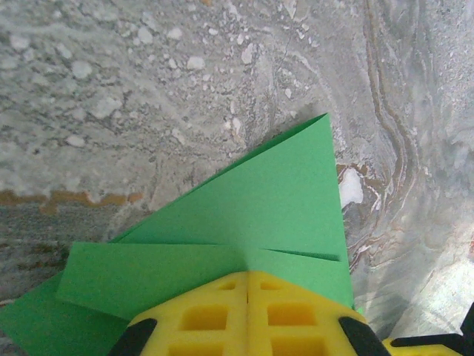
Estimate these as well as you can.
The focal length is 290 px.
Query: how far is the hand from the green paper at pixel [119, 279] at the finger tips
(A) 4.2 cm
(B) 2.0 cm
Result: A
